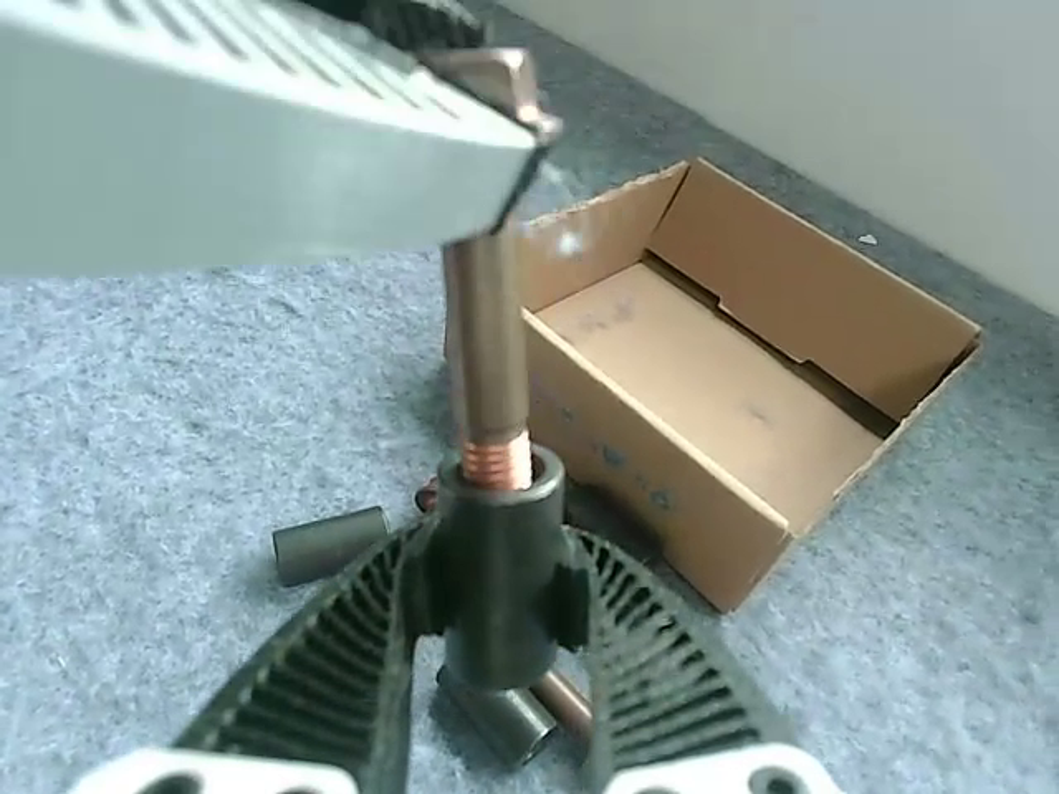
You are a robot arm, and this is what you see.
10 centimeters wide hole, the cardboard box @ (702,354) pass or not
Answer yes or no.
No
